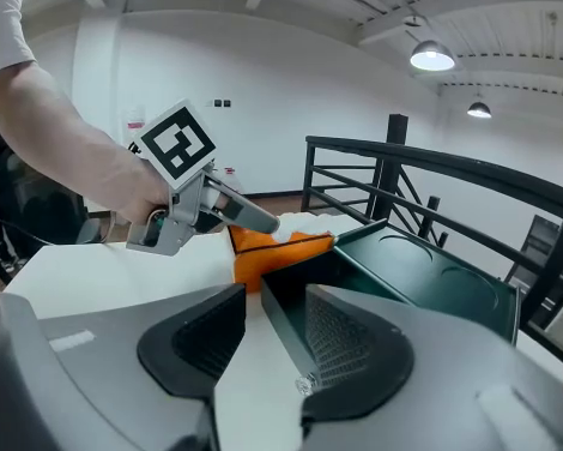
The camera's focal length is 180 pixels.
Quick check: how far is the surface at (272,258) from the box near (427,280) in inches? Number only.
7.8
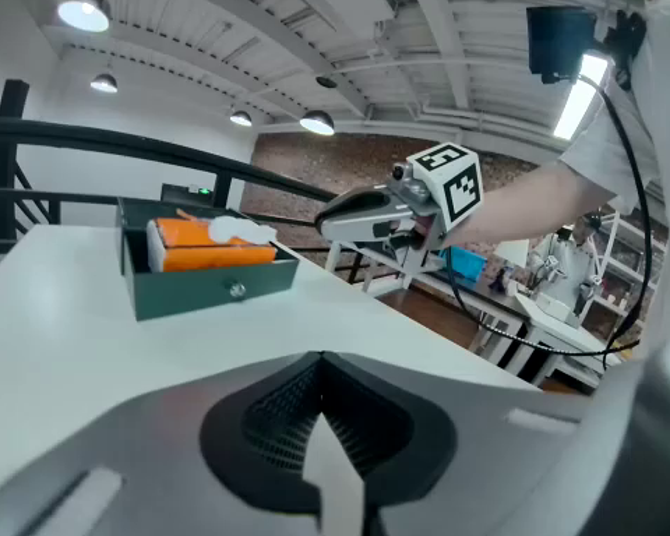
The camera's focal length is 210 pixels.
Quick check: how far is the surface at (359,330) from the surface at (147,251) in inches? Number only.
13.2
